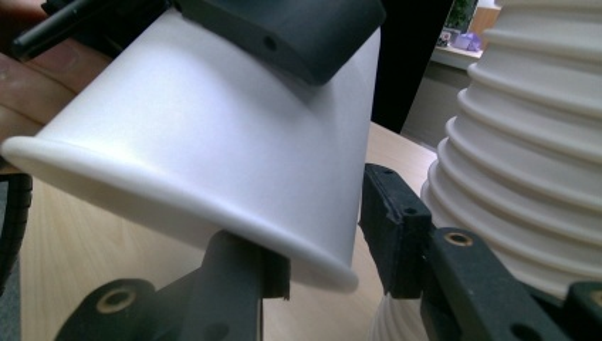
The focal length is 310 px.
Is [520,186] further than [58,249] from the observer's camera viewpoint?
No

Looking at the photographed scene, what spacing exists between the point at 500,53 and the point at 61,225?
37.0 centimetres

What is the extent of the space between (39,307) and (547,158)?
31.8cm

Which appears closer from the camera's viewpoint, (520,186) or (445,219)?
(520,186)

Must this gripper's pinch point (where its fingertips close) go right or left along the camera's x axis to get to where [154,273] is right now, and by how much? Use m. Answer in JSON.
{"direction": "left", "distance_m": 0.135}

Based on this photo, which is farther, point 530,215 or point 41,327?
point 41,327

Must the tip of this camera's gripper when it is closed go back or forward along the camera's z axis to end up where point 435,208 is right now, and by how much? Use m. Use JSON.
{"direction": "forward", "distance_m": 0.024}

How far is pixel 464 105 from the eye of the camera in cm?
13.0

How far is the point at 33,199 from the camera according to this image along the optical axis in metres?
0.323

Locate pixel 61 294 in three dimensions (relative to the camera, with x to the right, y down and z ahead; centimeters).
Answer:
(-18.4, 9.6, 23.6)

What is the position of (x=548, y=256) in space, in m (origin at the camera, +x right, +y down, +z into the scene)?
(0.089, 0.031, 0.110)

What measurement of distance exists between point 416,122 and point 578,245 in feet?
3.402

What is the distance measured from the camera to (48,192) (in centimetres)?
33.6

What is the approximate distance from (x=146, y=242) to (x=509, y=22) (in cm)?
31.2

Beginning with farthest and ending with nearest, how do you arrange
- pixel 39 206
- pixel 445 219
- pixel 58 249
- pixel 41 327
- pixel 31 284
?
pixel 39 206
pixel 58 249
pixel 31 284
pixel 41 327
pixel 445 219

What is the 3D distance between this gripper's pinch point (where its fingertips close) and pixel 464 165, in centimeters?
6.2

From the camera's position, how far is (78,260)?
0.265m

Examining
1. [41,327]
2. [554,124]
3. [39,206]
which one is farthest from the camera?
[39,206]

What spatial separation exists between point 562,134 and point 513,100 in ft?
0.065

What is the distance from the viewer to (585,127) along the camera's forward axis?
0.096 meters

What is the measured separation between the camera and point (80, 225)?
0.300 meters

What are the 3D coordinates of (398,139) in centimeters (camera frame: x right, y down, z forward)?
(19.4, -6.0, 61.3)

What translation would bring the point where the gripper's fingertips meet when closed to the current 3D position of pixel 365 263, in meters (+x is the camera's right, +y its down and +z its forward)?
(0.056, 0.087, 0.196)

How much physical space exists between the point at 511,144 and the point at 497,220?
0.030 metres

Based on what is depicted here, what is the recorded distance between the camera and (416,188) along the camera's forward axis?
457 mm

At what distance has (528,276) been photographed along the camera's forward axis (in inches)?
4.51

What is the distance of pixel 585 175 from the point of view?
98 millimetres
